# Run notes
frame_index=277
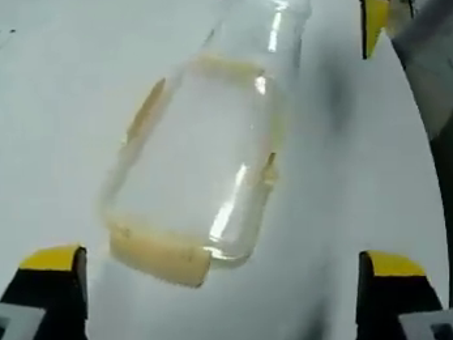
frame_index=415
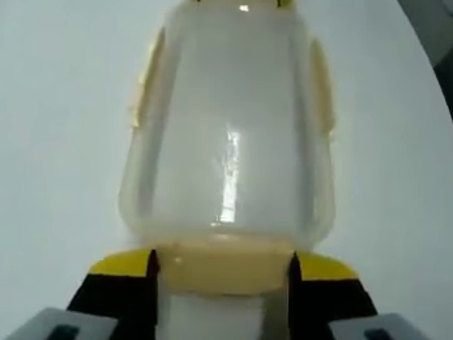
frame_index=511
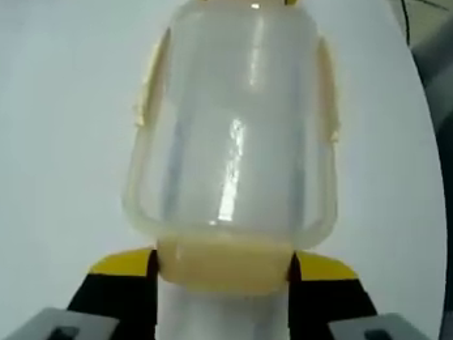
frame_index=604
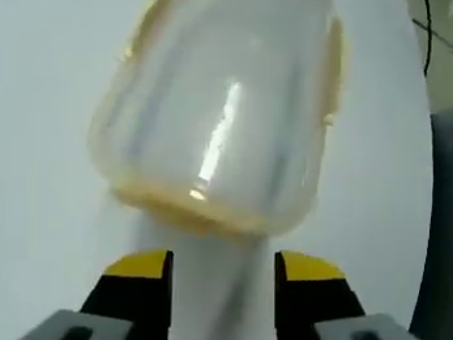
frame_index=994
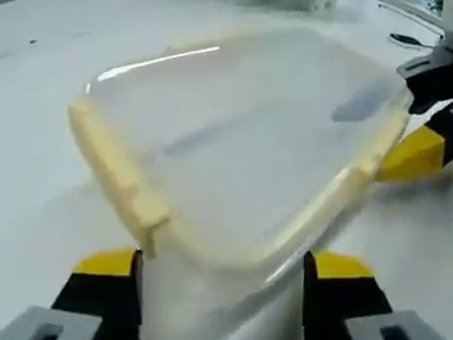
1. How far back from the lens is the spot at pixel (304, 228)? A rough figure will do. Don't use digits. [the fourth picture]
One hundred ninety millimetres.
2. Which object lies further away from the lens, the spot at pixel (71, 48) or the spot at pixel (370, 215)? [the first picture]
The spot at pixel (71, 48).
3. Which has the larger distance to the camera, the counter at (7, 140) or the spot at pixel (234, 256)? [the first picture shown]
The counter at (7, 140).
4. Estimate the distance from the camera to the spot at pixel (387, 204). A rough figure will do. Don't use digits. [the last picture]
One hundred sixty-eight millimetres.
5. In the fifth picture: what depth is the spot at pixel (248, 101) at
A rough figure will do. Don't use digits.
One hundred eighty-one millimetres.
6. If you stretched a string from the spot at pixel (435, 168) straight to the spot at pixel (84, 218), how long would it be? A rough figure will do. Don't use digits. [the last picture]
Two hundred eight millimetres.
